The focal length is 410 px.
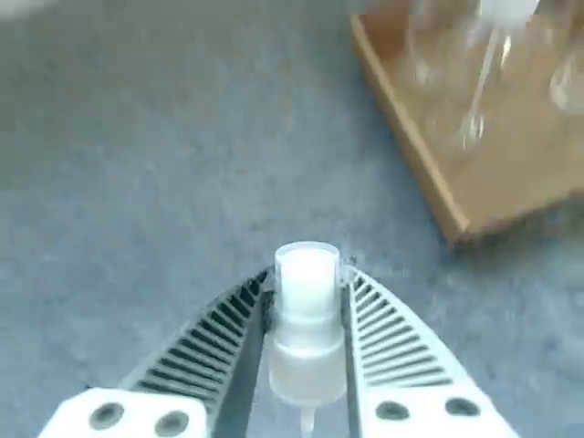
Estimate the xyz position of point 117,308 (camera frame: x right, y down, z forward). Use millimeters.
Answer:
(-129, 67, 305)

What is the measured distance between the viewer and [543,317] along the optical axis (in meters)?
0.25

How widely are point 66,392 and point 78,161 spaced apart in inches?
7.03

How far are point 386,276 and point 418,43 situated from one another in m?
0.17

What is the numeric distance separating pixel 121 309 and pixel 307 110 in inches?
7.94

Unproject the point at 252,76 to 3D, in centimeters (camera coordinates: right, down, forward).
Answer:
(-3.2, -11.2, 32.7)

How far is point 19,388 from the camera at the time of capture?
0.30 metres

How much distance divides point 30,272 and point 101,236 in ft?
0.21

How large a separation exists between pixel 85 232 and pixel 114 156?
0.213 feet

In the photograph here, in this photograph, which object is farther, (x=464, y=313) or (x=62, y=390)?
(x=62, y=390)

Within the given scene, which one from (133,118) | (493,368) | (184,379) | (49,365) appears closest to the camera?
(184,379)

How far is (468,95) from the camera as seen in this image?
288 millimetres

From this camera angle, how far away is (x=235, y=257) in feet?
0.97

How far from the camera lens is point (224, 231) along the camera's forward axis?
303 millimetres

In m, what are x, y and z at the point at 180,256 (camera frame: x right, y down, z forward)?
(-0.083, 0.029, 0.305)

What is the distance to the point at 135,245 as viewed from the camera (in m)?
0.32

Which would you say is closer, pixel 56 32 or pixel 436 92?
pixel 436 92

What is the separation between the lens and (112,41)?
14.24 inches

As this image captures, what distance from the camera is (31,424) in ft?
0.97

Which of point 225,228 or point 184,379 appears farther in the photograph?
point 225,228

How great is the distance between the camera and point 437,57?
29.8 cm

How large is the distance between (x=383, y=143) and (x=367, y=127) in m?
0.02

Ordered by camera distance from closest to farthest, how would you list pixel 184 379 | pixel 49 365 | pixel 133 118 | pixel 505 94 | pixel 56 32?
pixel 184 379
pixel 505 94
pixel 49 365
pixel 133 118
pixel 56 32
